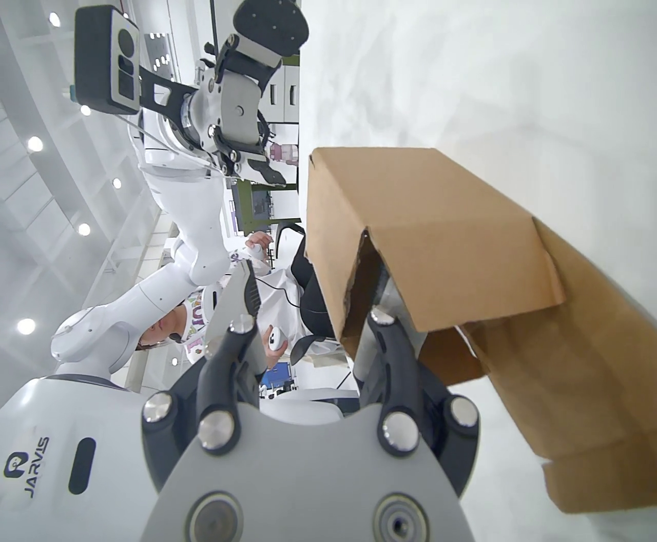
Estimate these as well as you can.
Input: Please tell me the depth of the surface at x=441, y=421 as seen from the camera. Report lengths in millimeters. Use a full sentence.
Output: Relative to the camera, the surface at x=441, y=421 sits at a depth of 62 mm.
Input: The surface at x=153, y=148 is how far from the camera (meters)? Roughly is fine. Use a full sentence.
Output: The surface at x=153, y=148 lies at roughly 0.30 m from the camera.
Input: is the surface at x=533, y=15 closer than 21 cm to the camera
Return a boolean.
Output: true
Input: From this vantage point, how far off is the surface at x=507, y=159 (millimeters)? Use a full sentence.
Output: The distance between the lens and the surface at x=507, y=159 is 108 mm.
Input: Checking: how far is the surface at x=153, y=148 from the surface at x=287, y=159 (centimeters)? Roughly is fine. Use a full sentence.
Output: The vector from the surface at x=153, y=148 to the surface at x=287, y=159 has a length of 77 cm.
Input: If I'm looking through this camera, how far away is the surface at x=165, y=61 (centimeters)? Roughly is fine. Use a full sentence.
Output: The surface at x=165, y=61 has a depth from the camera of 511 cm.
